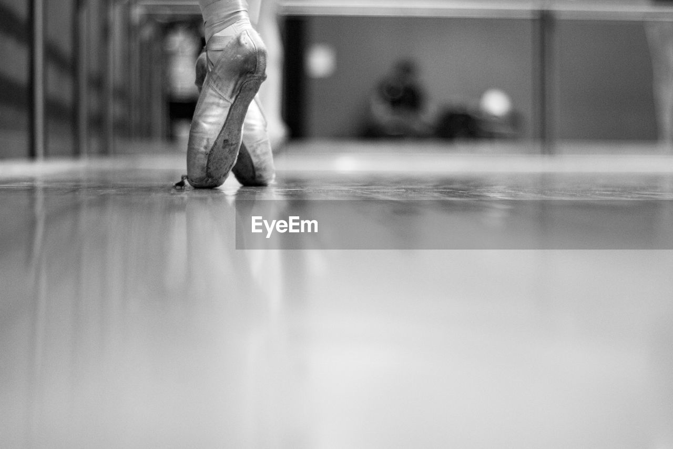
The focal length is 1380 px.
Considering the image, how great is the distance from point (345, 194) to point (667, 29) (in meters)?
11.4

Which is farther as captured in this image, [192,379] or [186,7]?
[186,7]

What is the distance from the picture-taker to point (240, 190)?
1.70 m

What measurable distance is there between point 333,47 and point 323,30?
0.61 feet

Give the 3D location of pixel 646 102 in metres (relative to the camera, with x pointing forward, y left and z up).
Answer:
(13.41, -3.02, 1.19)

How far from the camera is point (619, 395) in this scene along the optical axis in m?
0.70

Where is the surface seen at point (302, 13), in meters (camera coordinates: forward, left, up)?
(6.14, 0.15, 0.94)

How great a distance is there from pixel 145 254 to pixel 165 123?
8.18 metres

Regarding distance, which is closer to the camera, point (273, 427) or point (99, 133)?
point (273, 427)

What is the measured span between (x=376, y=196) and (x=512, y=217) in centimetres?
40

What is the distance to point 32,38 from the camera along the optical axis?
3078mm

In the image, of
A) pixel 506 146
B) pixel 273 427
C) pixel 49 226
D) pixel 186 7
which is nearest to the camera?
pixel 273 427

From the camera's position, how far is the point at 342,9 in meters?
6.23

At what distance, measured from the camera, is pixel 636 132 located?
13.4 m

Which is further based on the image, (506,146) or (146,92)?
(506,146)

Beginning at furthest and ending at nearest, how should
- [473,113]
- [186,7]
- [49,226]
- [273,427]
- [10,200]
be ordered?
[473,113]
[186,7]
[10,200]
[49,226]
[273,427]

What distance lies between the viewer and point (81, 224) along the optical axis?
0.98 m

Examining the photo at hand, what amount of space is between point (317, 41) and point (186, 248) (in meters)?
12.3

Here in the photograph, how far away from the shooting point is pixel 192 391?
643 mm

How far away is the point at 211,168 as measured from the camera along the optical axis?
5.41 ft

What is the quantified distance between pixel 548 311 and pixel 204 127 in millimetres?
890

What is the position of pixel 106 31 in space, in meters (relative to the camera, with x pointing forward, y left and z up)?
(5.07, 0.85, 0.71)

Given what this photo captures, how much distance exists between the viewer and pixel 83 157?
4.24 meters
